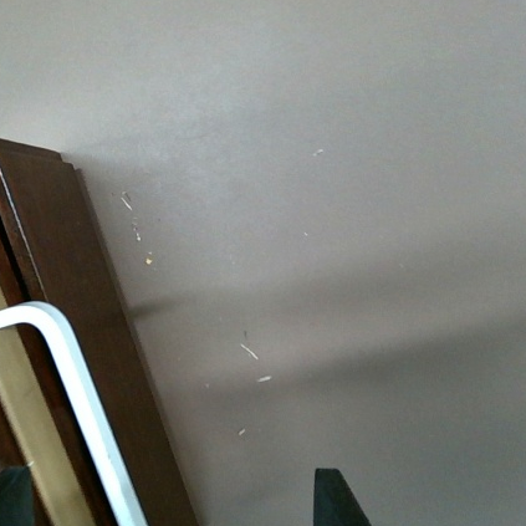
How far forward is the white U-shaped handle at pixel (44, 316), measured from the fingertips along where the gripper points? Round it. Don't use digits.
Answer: five centimetres
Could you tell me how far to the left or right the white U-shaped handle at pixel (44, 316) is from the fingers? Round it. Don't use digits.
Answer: six centimetres left
